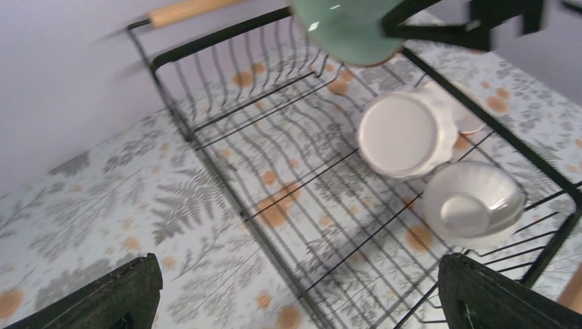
Question: If the robot was trying to centre the plain white bowl at pixel x=473, y=198, did its aim overshoot to the left?
Answer: Yes.

Question: If the image is split into two equal columns numbered 0 and 1 from the right, which holds the plain white bowl at pixel x=473, y=198, column 1 or column 0?
Answer: Column 0.

